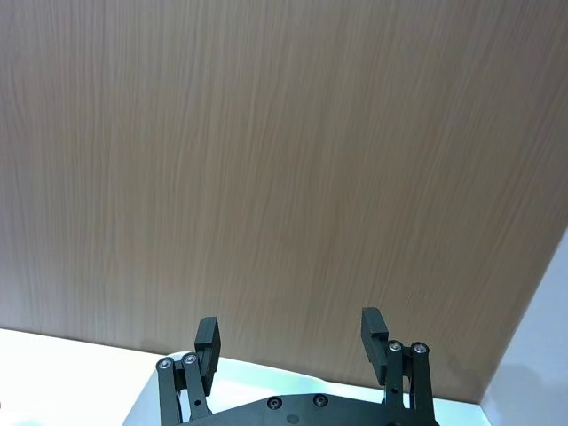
- Looking at this photo, would you say the spot at (x=542, y=238) is nearer to the camera than the spot at (x=487, y=37)?
= no
- Estimate the distance between the camera and the spot at (x=383, y=68). I need it in cm.
= 37.0
- need distance the spot at (x=542, y=238) to the spot at (x=189, y=259)
I need it in cm.
= 44.6
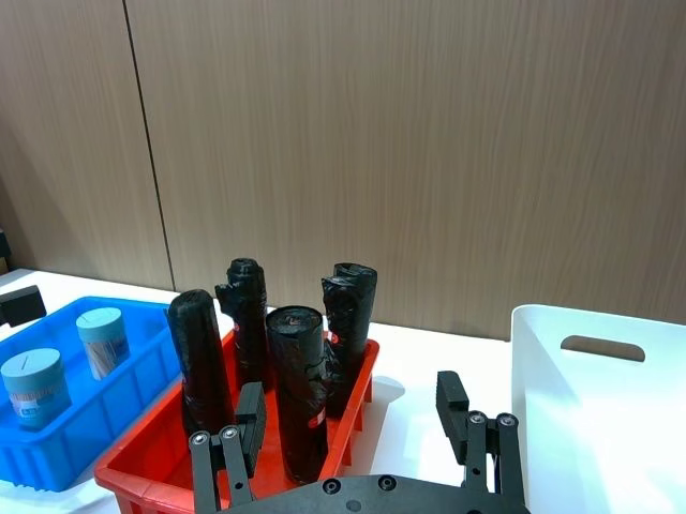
- Looking at this photo, would you say the spot at (x=177, y=392) is nearer to the camera than the spot at (x=362, y=250)?
= yes
- Estimate the distance between the camera and the spot at (x=321, y=390). I need it in cm.
= 34.7
- need distance the spot at (x=59, y=348) to the spot at (x=362, y=250)
I need it in cm.
= 42.6
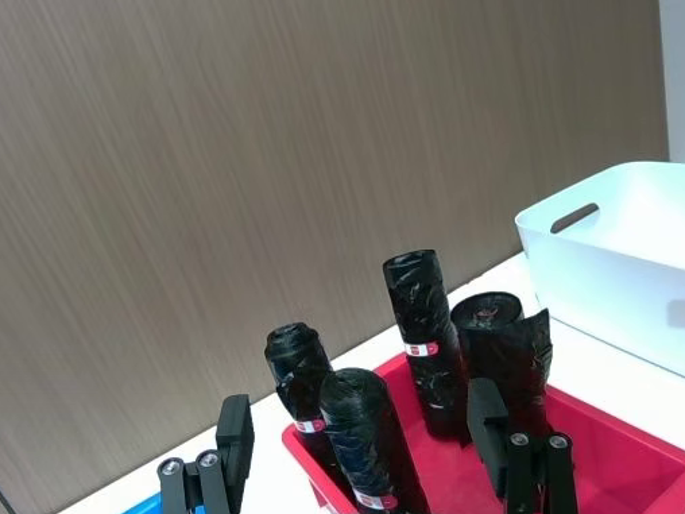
- Looking at this photo, would you say the spot at (x=424, y=230) is nearer to the camera than the spot at (x=202, y=161)?
= no
- Estimate the distance between the camera and the spot at (x=583, y=255). I need it in cm.
= 49.4
- need distance the spot at (x=643, y=391) to the spot at (x=583, y=255)
I need it in cm.
= 12.7
